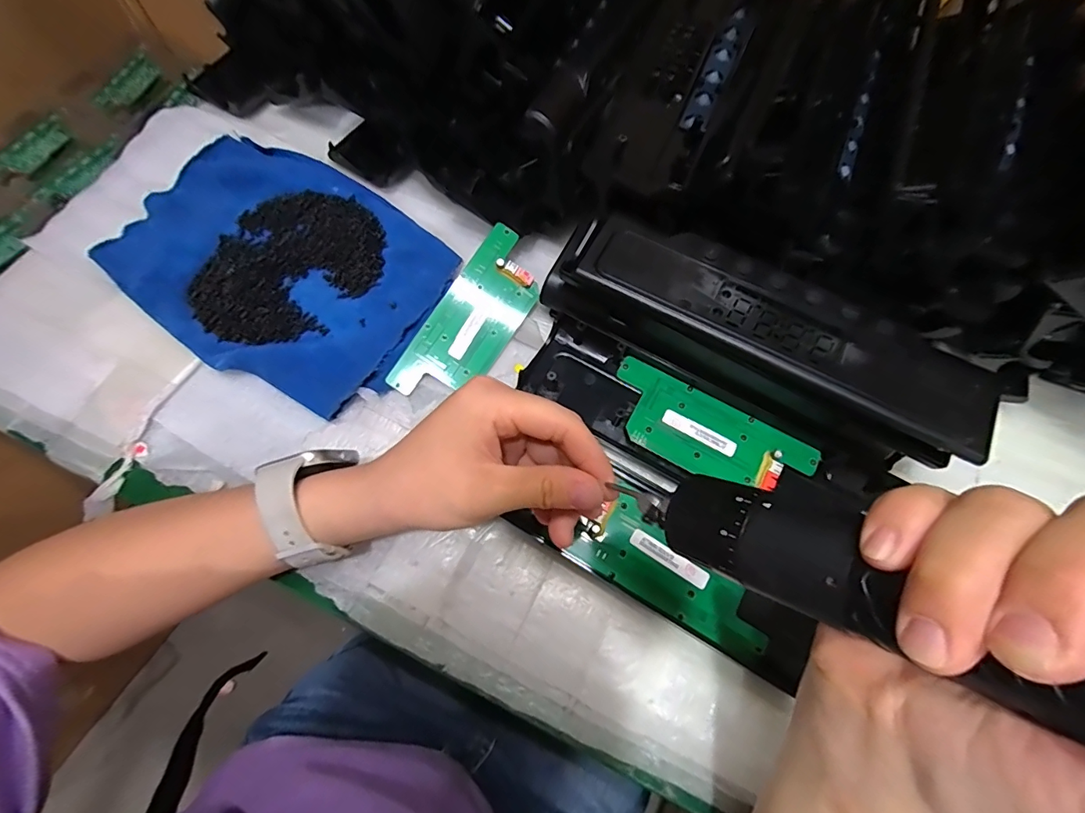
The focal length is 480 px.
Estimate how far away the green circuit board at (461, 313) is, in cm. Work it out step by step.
Endpoints: (518, 235), (404, 395)
Physical span ≈ 13.6 cm
Span in the image = √((518 - 404)² + (395 - 235)²) = 196 px
Distance = focal length · physical span / span in the image = 480 · 13.6 / 196 = 33.3 cm
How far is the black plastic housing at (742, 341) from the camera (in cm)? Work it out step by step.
Endpoints: (564, 245), (993, 437)
Physical span ≈ 30.1 cm
Span in the image = √((993 - 564)² + (437 - 245)²) = 470 px
Distance = focal length · physical span / span in the image = 480 · 30.1 / 470 = 30.7 cm
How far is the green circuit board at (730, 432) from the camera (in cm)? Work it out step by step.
Endpoints: (617, 376), (813, 475)
Physical span ≈ 14.3 cm
Span in the image = √((813 - 617)² + (475 - 376)²) = 220 px
Distance = focal length · physical span / span in the image = 480 · 14.3 / 220 = 31.2 cm
